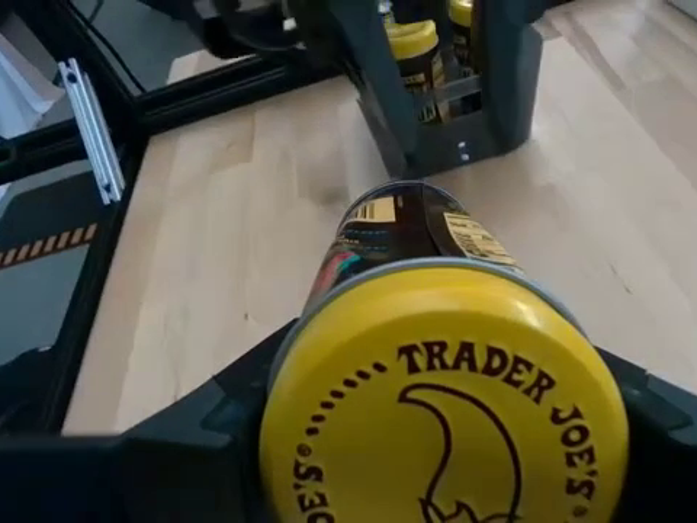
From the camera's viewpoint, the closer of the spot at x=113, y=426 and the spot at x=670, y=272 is the spot at x=670, y=272.
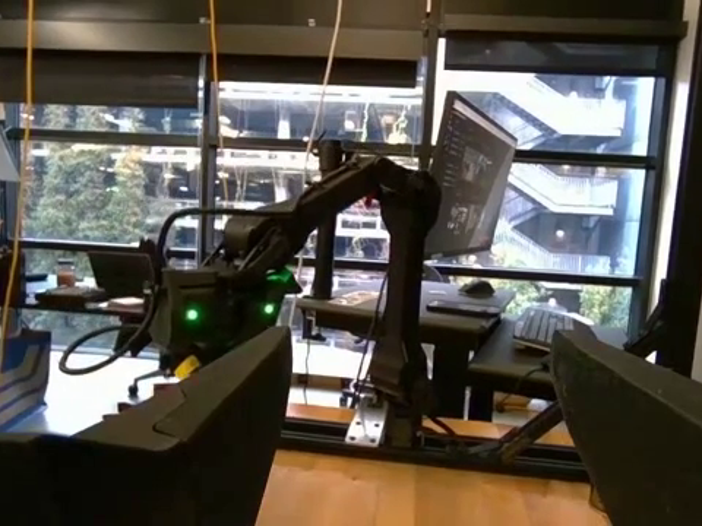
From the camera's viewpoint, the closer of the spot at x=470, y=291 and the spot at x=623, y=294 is the spot at x=470, y=291.
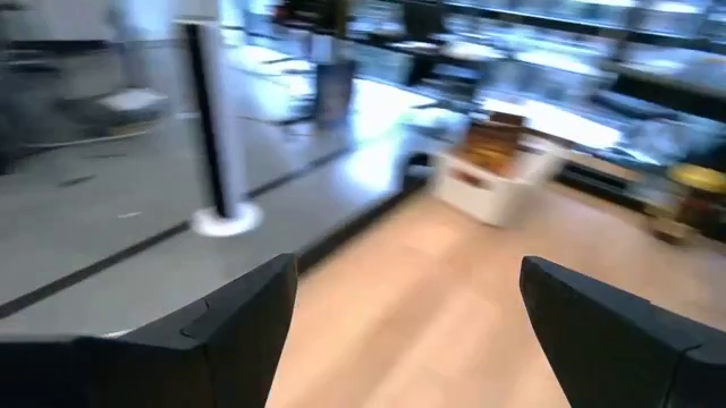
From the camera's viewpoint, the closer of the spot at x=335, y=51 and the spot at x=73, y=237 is the spot at x=73, y=237.
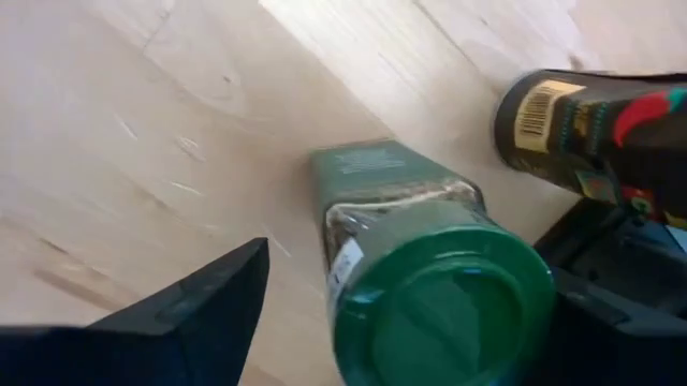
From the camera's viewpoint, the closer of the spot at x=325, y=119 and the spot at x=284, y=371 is the spot at x=325, y=119.
